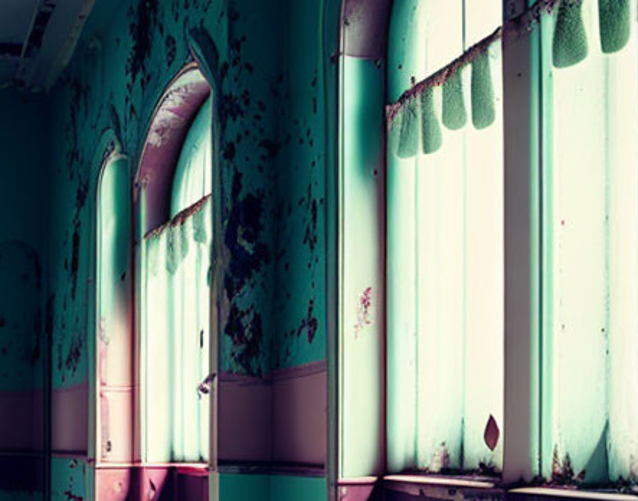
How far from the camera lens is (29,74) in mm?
9817

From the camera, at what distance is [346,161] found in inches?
170

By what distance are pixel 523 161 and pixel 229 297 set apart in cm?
197

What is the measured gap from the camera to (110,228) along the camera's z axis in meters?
7.58

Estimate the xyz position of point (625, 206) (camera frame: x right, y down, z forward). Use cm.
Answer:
(76, -11, 299)

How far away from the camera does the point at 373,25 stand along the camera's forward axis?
172 inches

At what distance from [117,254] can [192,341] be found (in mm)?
1157

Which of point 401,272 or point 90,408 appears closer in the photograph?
point 401,272

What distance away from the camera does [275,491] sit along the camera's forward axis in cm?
493

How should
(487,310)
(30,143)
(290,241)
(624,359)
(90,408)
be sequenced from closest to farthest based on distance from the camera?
(624,359) < (487,310) < (290,241) < (90,408) < (30,143)

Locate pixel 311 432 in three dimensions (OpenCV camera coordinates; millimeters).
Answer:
(-28, 692, 4549)

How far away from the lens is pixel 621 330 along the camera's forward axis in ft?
9.81

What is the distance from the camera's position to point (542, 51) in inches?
132

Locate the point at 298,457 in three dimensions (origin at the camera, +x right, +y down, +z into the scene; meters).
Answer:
(-0.08, 0.81, 4.70)

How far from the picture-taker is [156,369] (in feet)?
23.6

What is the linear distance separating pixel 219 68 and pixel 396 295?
145cm

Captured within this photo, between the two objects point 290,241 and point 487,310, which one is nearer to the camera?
point 487,310

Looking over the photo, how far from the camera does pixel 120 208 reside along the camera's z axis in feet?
24.6

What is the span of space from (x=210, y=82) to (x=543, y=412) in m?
2.54

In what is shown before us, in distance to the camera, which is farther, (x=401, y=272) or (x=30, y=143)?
(x=30, y=143)

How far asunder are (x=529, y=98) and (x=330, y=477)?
1.57m

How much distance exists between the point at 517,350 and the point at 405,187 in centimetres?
109

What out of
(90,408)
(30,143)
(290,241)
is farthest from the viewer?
(30,143)
